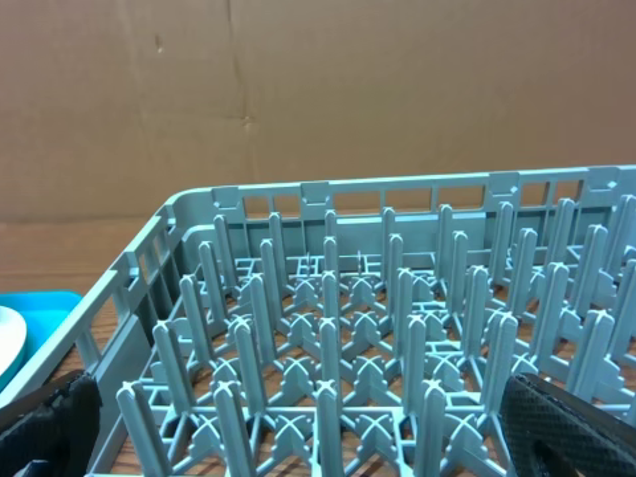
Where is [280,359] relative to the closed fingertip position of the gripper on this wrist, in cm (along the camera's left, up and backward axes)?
(2.9, -7.2, -28.2)

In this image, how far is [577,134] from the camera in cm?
56.6

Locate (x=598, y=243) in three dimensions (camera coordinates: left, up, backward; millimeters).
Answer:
(-245, -4, -385)

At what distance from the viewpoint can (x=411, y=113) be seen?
0.566 m

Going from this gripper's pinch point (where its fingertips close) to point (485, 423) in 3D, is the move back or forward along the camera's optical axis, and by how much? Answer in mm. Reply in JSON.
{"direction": "forward", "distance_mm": 191}

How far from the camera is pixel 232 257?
1.457 feet

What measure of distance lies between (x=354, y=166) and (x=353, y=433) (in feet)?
1.274

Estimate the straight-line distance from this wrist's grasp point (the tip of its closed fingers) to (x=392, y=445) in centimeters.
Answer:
20.9

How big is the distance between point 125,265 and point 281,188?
0.578 feet

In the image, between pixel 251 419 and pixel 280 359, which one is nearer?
pixel 251 419

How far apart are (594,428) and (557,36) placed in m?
0.573

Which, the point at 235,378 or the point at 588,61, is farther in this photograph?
the point at 588,61

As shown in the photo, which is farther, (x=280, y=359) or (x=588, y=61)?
(x=588, y=61)

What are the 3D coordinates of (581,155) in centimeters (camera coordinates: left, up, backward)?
(-34.6, 10.9, -57.8)

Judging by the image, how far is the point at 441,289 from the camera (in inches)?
17.54

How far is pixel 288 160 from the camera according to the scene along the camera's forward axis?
606mm

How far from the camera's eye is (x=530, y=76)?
53.7 cm

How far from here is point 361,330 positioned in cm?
37.7

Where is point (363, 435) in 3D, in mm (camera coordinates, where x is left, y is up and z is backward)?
(-30, -131, -287)

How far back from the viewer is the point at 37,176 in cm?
64.6

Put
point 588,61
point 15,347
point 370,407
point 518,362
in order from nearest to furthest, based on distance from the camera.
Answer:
point 370,407 < point 518,362 < point 15,347 < point 588,61

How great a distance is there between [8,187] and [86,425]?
2.406 feet

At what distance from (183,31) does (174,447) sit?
48.1 cm

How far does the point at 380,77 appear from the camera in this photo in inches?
21.55

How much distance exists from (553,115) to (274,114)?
358 millimetres

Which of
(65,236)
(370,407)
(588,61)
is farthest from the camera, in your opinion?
(65,236)

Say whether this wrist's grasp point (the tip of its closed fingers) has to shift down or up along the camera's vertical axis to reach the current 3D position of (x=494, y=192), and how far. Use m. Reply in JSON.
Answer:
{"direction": "up", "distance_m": 0.081}
